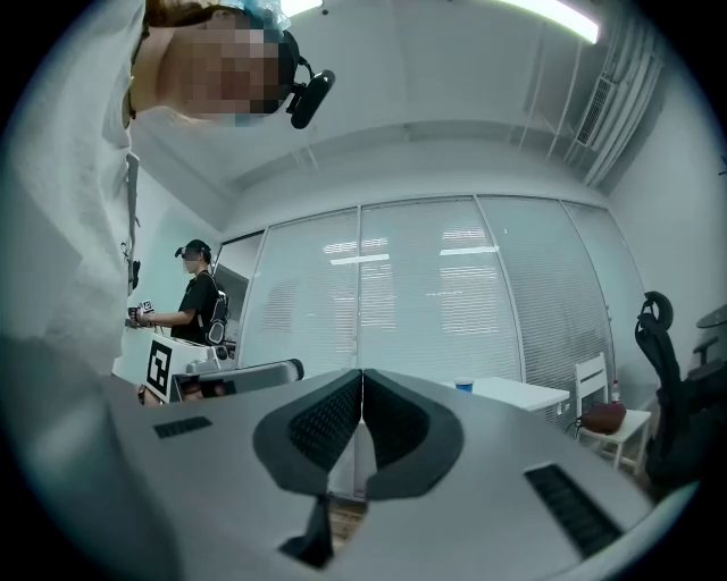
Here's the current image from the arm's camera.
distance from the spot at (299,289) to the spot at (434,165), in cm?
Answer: That's roughly 198.6 cm.
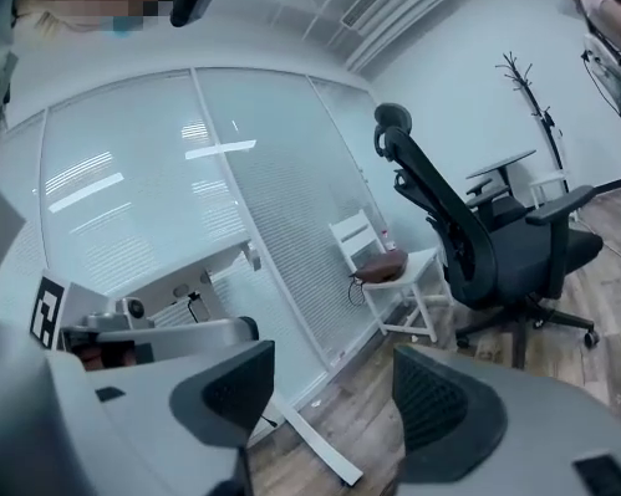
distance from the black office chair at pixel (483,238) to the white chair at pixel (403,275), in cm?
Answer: That's roughly 57.6 cm.
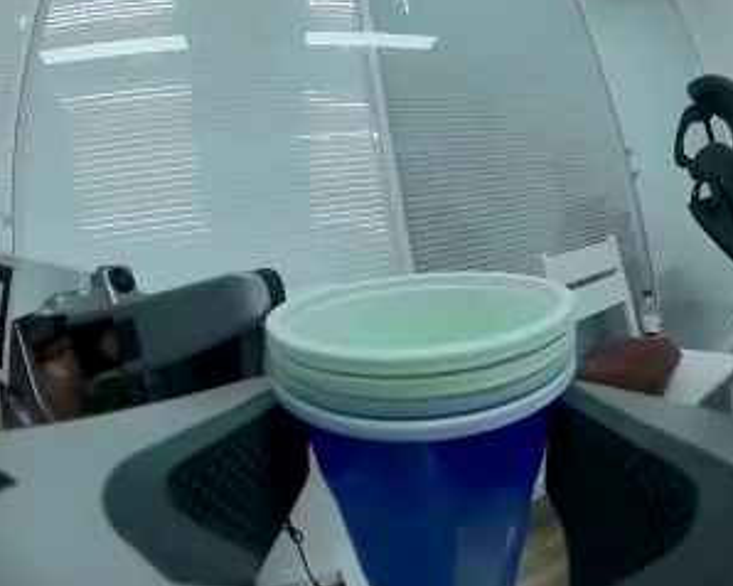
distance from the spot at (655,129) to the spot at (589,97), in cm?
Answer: That's roughly 51.2 cm.
